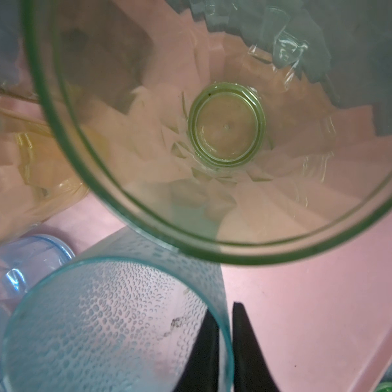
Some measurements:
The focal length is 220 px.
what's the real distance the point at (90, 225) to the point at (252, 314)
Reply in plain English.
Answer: It comes to 16.0cm.
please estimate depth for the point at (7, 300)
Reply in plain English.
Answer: Somewhere near 21.2cm.
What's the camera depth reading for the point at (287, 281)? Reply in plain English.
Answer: Close to 19.1cm.
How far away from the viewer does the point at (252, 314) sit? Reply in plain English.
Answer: That's 19.8cm.
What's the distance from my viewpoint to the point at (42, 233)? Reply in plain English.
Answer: It's about 19.8cm away.
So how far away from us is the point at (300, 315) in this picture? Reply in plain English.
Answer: About 19.6cm.
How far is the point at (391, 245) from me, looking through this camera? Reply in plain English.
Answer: The point at (391, 245) sits about 17.9cm away.
